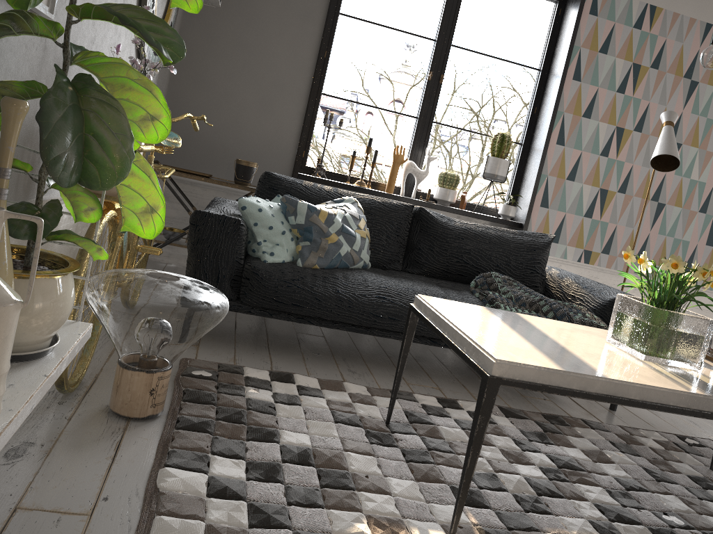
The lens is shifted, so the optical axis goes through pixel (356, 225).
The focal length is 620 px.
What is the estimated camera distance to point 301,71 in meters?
4.25

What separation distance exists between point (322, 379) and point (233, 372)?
1.24 ft

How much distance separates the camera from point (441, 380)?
2.97 m

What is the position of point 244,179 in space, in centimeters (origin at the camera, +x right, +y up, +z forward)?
(-71, 29, 391)

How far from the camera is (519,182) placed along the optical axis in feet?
15.9

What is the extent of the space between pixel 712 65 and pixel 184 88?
10.4ft

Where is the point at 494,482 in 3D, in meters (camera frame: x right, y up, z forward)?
(0.44, -0.83, 1.97)

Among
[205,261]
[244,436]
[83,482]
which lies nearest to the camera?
[83,482]

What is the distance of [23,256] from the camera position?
129 centimetres

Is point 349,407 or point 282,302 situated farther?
point 282,302

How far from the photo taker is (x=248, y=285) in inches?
106

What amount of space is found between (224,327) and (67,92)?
2078 millimetres

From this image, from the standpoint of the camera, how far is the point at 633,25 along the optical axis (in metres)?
4.66

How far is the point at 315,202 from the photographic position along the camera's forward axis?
3.25 m

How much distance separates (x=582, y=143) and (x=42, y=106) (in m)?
4.32

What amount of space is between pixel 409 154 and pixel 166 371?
3111 millimetres

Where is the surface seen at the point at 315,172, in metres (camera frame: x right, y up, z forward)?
(-0.30, 0.38, 4.44)

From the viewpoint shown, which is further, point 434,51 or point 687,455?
point 434,51

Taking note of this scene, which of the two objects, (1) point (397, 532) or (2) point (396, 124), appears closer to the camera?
(1) point (397, 532)

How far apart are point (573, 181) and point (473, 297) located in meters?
2.08

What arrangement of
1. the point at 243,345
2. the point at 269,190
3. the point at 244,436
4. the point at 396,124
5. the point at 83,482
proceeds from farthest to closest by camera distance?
the point at 396,124
the point at 269,190
the point at 243,345
the point at 244,436
the point at 83,482

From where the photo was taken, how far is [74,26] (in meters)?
1.87

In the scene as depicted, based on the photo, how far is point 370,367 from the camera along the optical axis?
9.60ft
